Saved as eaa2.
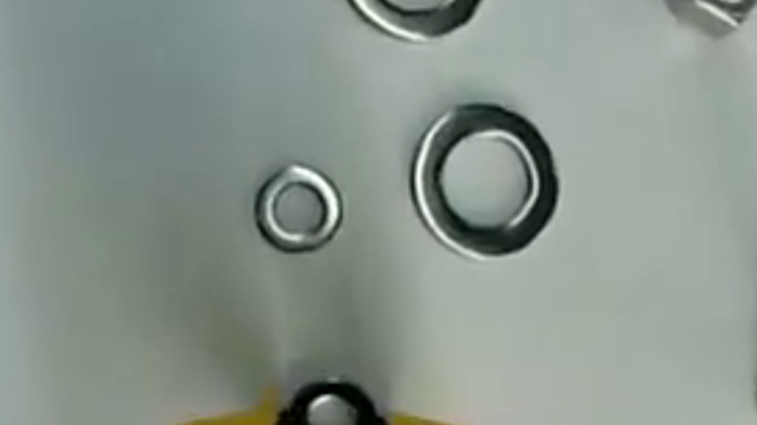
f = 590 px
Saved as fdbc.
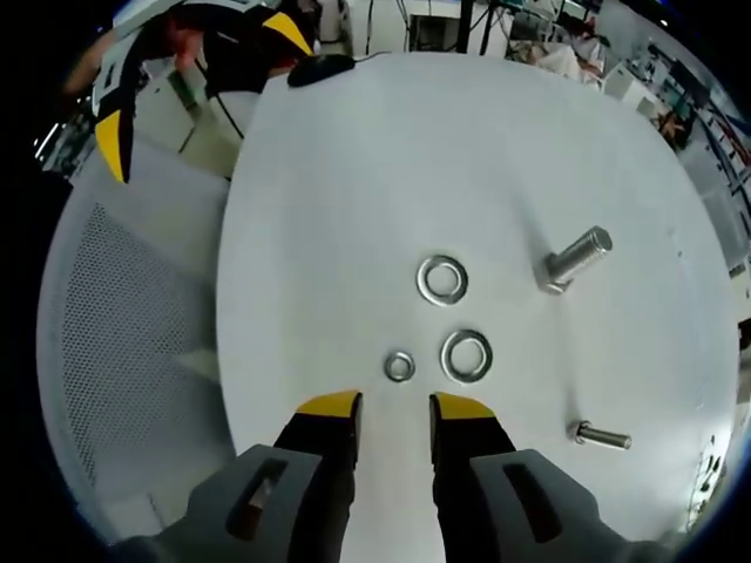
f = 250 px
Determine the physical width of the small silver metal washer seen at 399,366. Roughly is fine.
2 cm
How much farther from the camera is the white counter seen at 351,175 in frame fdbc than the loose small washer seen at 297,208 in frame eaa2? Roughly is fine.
7 cm
